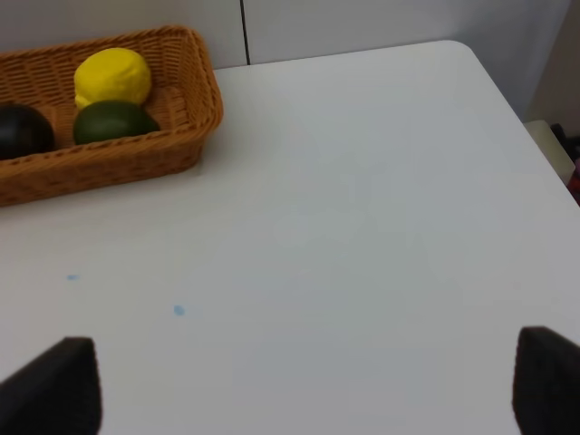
Camera distance of the spot at (105,236)?
=> 19.2 inches
how far away is the spot at (369,153) from the camera in this shot
=> 21.1 inches
Compute the depth of the spot at (163,240) in camera coordinates.
=> 18.9 inches
Check: the spot at (341,217) nearer than 50 inches to camera?
=> yes
Measure how far the spot at (92,111) and the spot at (163,240) are from each other.
=> 5.2 inches
Distance from the spot at (369,153) to the spot at (341,217)?
=> 3.5 inches
